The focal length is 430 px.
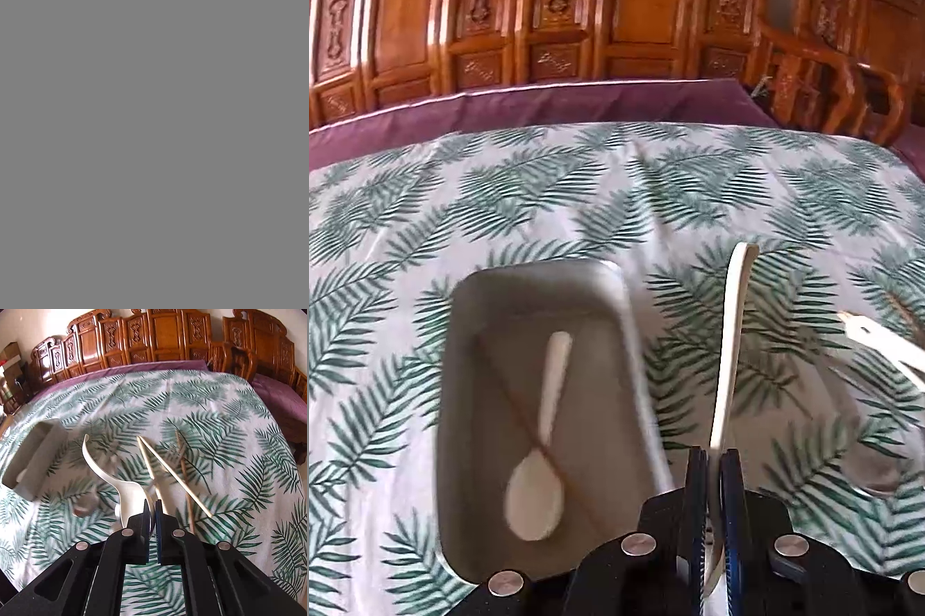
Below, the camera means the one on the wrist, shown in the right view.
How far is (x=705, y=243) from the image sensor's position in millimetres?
408

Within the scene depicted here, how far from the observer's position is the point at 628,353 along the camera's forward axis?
1.000 ft

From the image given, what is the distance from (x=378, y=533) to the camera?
219mm

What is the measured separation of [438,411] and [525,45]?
45.32 inches

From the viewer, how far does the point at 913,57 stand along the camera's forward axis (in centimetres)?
104.2

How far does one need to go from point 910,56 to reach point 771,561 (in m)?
1.66

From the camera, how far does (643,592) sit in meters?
0.07

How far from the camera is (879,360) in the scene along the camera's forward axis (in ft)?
1.03

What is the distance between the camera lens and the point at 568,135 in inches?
22.53

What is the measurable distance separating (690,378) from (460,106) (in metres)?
0.99

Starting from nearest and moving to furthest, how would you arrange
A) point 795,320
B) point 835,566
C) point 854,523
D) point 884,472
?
point 835,566 → point 854,523 → point 884,472 → point 795,320

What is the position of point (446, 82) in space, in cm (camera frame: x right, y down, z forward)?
(-53.0, -65.6, 106.2)

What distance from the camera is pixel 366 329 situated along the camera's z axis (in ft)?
1.09

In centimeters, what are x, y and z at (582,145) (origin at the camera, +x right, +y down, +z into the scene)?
(-5.5, -22.0, 55.1)

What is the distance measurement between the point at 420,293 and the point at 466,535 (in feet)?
0.76

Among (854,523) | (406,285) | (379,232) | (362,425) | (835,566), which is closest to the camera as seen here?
(835,566)

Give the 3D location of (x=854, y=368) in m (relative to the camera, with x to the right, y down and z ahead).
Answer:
(0.192, 0.048, 0.307)

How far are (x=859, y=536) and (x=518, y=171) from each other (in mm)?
508

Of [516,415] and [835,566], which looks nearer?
[835,566]

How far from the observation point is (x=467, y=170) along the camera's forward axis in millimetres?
508

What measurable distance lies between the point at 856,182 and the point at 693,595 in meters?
0.62

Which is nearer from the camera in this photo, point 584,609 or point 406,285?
point 584,609

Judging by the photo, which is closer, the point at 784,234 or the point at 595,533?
the point at 595,533
